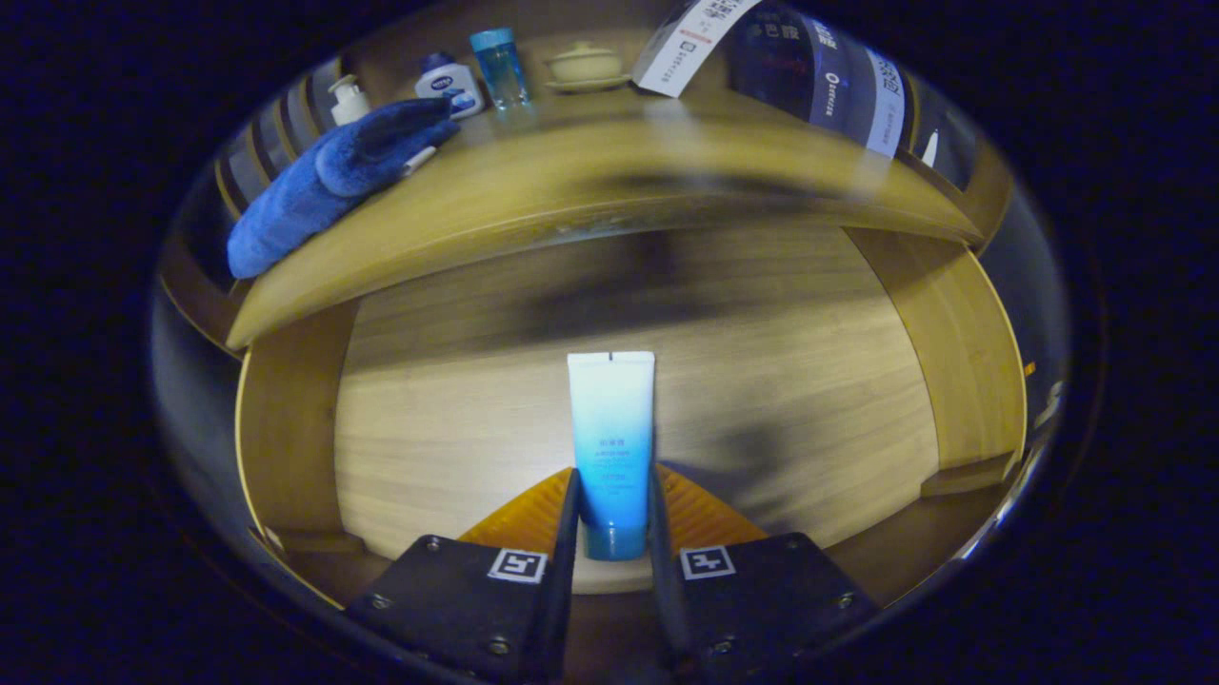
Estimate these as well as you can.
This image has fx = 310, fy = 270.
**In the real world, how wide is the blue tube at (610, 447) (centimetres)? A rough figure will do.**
roughly 4 cm

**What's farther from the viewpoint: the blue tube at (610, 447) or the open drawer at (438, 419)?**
The open drawer is more distant.

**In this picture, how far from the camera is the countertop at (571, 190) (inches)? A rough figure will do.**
I'd say 4 in.

